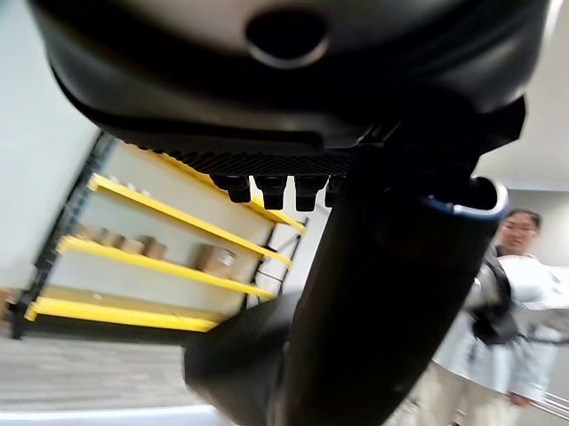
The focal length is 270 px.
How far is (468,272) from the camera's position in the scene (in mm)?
63

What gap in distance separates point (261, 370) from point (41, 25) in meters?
0.158

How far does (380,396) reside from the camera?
7.5 cm

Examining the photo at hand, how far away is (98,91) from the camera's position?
5.6 cm

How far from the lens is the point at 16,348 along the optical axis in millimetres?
1242

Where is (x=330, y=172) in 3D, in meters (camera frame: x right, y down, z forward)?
(0.011, -0.017, 0.081)

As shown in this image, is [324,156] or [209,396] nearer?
[324,156]

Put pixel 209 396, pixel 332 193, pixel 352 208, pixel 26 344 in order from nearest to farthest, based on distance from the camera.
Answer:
pixel 352 208, pixel 332 193, pixel 209 396, pixel 26 344

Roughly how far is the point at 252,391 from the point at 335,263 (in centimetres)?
11.9

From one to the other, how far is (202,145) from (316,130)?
0.096ft

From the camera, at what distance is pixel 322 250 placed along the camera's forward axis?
80 millimetres

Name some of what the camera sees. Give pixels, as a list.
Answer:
- person (517, 234)

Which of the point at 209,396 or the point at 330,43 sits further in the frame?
the point at 209,396

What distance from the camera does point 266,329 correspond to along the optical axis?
161 mm

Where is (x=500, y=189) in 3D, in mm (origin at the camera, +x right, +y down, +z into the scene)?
(51, -10, 66)

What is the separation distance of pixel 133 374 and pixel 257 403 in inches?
63.87

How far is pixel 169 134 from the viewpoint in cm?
6.3

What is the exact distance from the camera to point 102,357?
56.60 inches
